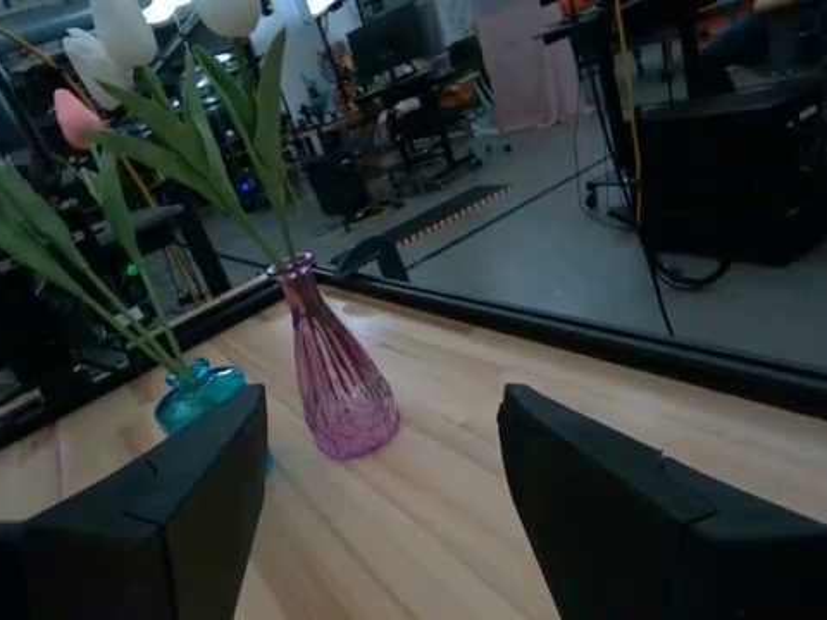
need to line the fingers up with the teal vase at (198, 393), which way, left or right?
left
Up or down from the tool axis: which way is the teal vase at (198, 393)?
down
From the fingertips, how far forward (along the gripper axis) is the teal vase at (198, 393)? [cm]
25.6 centimeters
